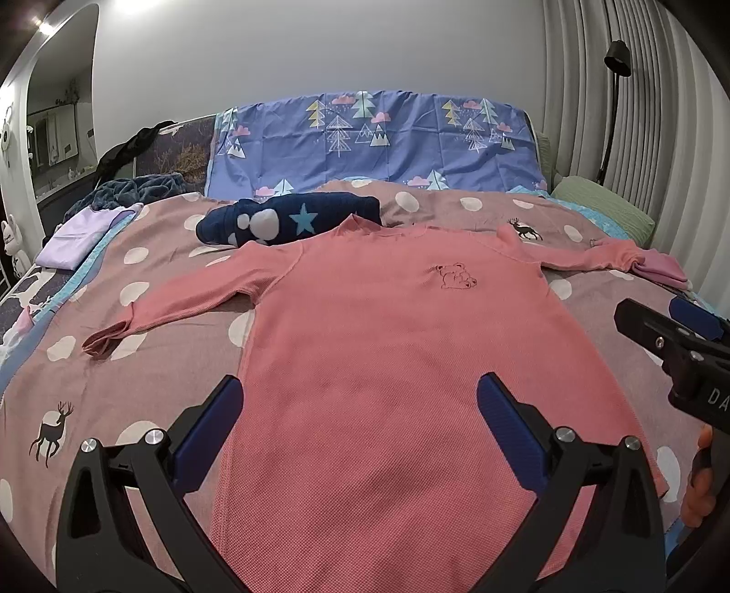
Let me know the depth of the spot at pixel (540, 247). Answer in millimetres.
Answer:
Approximately 455 millimetres.
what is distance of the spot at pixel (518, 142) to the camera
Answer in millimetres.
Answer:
Depth: 1017 millimetres.
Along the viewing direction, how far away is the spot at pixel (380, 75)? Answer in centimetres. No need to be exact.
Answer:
It's 102 centimetres away.
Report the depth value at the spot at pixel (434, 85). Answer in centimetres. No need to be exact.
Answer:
The depth is 106 centimetres.
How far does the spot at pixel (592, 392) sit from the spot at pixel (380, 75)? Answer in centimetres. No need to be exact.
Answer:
That's roughly 141 centimetres.
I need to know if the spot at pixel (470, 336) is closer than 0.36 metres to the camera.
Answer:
Yes
